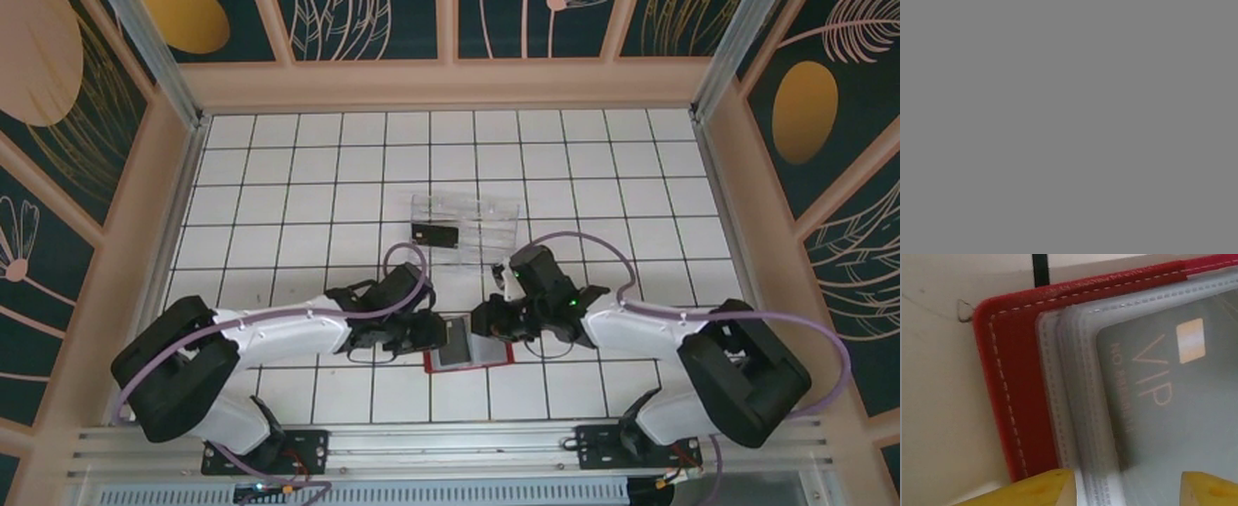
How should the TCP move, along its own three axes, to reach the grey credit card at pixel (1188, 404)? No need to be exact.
17 millimetres to the right, 10 millimetres up and 21 millimetres forward
